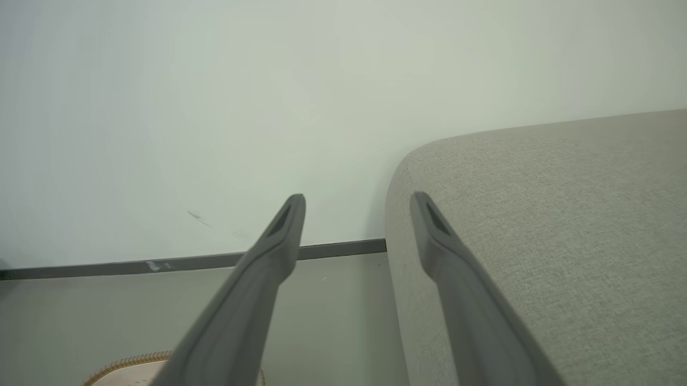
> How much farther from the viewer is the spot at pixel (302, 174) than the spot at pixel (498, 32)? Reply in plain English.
Something like 0.150 m.
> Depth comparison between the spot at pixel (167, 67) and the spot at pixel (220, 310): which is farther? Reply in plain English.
The spot at pixel (167, 67) lies farther out.
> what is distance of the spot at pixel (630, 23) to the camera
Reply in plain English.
It's roughly 0.353 m from the lens.
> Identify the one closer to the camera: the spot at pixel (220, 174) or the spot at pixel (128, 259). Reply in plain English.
Going with the spot at pixel (220, 174).
